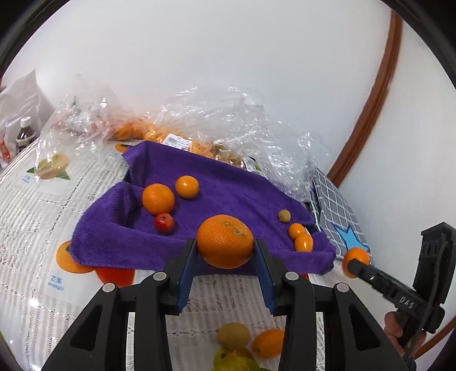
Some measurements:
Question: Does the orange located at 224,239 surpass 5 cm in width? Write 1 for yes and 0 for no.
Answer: 0

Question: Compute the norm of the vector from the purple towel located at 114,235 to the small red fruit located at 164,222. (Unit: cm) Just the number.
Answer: 6.2

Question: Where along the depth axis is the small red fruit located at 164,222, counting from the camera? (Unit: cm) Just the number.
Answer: 18.0

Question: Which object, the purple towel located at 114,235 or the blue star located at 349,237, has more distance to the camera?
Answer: blue star

